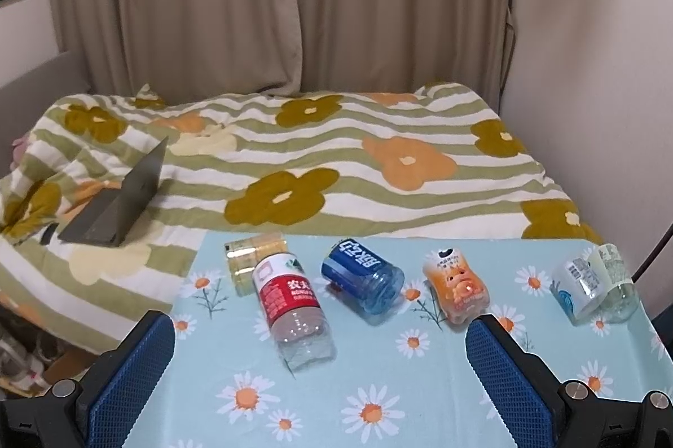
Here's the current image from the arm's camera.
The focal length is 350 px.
If the orange cup near column 457, row 291 is the target, which direction of camera turn would correct the aim, right or left?
Right
Which should a helper touch first if told to work through the objects from left to right in this photo, the orange cup near column 457, row 291 or the red-labelled cup near column 292, row 314?
The red-labelled cup
